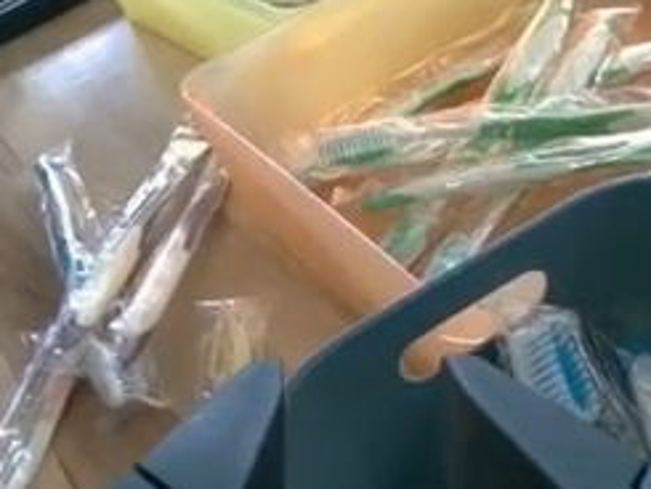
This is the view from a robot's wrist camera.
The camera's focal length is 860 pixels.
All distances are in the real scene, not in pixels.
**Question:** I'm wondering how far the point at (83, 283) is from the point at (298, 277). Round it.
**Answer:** 9 cm

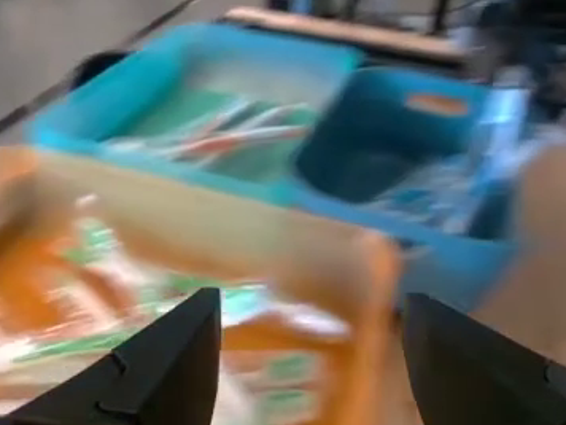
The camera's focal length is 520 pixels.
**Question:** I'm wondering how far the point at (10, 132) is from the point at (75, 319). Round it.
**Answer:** 215 cm

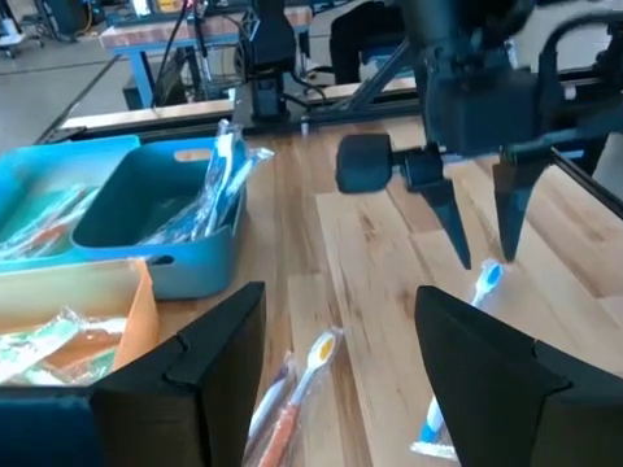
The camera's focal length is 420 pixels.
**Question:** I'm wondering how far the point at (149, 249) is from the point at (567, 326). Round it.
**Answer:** 35 cm

